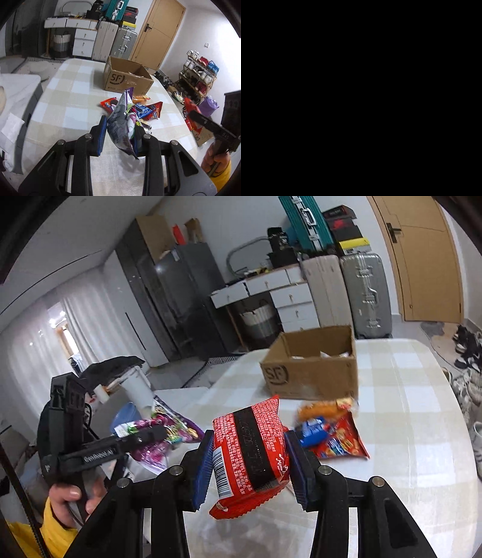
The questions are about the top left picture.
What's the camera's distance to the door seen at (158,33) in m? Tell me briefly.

Depth: 1.747 m.

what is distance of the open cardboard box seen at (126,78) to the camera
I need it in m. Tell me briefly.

About 0.368 m.

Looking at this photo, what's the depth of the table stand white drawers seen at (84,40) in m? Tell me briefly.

The table stand white drawers seen at (84,40) sits about 1.268 m away.

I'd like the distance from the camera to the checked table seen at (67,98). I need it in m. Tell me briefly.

Looks like 0.306 m.

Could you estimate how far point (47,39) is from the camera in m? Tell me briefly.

1.089 m from the camera.

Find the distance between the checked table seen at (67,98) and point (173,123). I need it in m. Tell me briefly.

I get 0.476 m.

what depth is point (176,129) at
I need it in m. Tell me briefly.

The depth is 0.356 m.

